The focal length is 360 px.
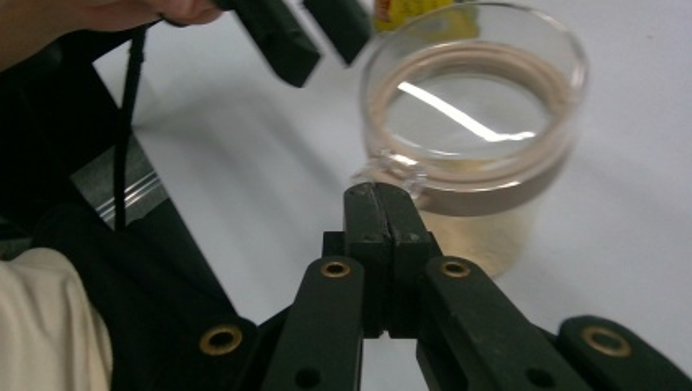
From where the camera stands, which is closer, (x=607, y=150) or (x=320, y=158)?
(x=607, y=150)

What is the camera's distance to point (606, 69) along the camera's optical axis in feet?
0.801

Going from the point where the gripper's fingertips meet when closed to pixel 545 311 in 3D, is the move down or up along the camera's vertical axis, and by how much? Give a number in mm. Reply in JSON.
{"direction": "down", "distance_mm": 50}

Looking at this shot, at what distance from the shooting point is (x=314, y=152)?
0.266 m

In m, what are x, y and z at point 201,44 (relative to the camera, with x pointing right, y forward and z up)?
(-0.160, 0.392, 0.167)

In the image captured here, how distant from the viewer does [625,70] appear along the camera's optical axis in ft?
0.786

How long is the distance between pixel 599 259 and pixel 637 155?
0.074m

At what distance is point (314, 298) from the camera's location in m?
0.061

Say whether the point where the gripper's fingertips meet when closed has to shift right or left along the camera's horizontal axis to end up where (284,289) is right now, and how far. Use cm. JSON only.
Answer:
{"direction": "left", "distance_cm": 4.5}

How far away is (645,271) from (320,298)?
18.5 centimetres

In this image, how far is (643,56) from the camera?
9.53 inches

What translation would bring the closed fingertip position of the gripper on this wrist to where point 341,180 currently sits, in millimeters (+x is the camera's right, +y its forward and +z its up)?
(-11, 133, 17)

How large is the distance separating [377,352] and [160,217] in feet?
0.696

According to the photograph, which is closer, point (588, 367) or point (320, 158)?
point (588, 367)

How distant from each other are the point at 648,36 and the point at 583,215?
163 millimetres

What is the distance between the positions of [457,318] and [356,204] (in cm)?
4.2

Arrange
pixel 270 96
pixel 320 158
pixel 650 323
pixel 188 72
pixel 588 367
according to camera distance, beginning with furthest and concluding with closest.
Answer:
1. pixel 188 72
2. pixel 270 96
3. pixel 320 158
4. pixel 650 323
5. pixel 588 367

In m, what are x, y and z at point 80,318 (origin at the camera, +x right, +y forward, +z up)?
(-0.157, 0.208, -0.073)

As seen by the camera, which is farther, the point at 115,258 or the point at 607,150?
the point at 115,258

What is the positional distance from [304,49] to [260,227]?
0.143 m

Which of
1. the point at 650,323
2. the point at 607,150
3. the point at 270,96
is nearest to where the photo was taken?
the point at 650,323

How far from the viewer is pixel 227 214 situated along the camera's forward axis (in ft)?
0.832

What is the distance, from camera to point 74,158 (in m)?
1.092

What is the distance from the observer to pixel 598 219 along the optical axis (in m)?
0.189

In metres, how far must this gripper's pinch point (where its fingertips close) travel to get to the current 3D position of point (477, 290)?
0.052

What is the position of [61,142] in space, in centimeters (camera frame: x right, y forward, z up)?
(-83.4, 103.2, 15.4)

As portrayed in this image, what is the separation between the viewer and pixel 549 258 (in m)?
0.184
